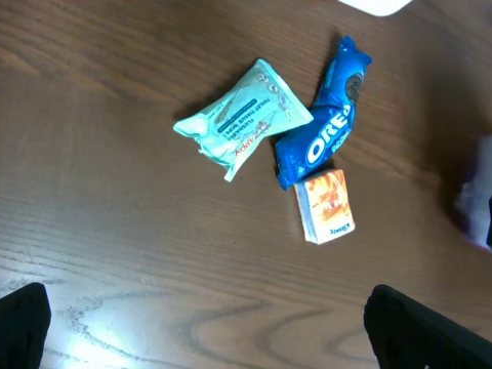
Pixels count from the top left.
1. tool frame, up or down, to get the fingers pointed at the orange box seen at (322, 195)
Shift down.
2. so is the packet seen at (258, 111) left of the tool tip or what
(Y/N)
N
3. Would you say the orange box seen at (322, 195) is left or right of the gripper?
From what I can see, right.
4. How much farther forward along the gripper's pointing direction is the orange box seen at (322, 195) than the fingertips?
9.8 inches along the approach axis.
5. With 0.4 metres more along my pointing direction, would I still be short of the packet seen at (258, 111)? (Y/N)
N
